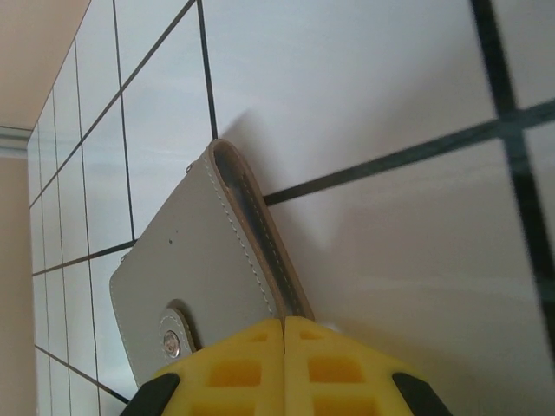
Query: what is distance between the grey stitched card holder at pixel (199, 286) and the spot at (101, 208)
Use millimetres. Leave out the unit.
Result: 173
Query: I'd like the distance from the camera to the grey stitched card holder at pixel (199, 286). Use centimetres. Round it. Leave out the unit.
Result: 12
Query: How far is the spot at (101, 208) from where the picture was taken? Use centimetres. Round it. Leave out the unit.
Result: 25
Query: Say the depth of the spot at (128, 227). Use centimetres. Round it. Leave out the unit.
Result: 21
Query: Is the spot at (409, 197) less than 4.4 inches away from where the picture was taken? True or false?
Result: true
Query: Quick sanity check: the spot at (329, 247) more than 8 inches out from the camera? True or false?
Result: false
